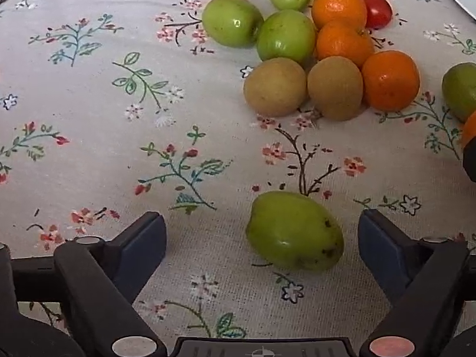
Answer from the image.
The lone green fruit measures 3.5 centimeters across.
The distance between the camera and the lone green fruit comes out to 14.8 centimeters.
